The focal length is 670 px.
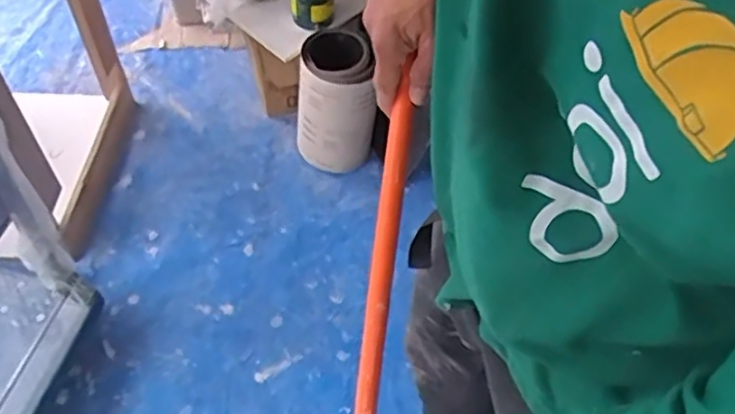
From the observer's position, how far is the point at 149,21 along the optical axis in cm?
230.3

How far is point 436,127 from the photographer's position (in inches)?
20.68

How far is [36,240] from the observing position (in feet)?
3.967

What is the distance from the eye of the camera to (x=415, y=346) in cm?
90.6

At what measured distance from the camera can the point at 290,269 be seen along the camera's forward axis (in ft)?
5.224

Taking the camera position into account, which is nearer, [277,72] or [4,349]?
[4,349]

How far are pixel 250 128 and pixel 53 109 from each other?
55.2 centimetres

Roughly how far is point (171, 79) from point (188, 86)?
7.0 centimetres

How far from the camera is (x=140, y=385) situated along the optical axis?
1405 millimetres

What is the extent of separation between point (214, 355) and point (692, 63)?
4.457ft

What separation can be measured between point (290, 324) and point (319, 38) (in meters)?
0.688

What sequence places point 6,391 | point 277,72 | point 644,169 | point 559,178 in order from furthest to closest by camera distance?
1. point 277,72
2. point 6,391
3. point 559,178
4. point 644,169

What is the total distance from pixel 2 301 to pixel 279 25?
2.990 ft

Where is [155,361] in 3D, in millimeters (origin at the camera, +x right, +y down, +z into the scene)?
(-458, 332, 1439)

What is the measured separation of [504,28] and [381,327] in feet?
1.090

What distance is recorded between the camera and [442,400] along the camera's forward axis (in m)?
1.064

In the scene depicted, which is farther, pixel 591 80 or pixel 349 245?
pixel 349 245

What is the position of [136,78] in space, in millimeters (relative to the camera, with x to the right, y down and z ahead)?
(-694, -387, 2032)

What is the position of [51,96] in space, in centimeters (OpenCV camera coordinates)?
(-90.6, -31.7, 193.5)

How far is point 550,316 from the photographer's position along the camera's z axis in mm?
460

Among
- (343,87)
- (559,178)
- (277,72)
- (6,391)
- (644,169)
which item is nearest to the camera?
(644,169)

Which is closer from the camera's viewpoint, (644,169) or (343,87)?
(644,169)

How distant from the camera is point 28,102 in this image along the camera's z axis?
1862 millimetres
